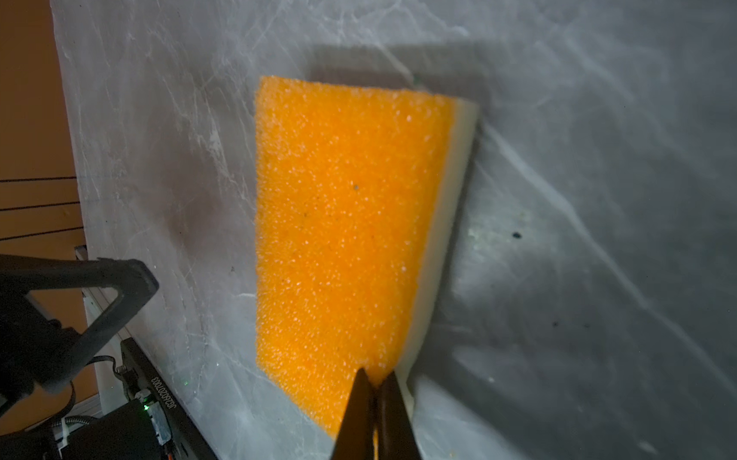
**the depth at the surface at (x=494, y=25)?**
2.8 in

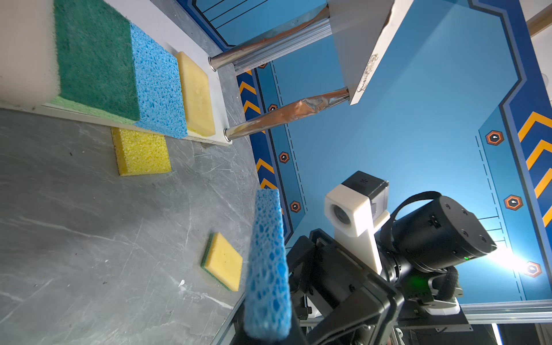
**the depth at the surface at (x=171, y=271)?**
12.0 in

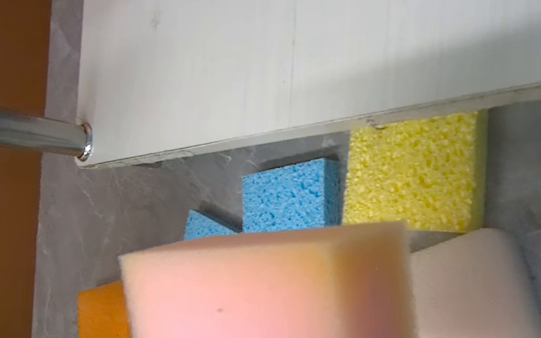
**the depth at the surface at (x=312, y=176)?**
10.7 in

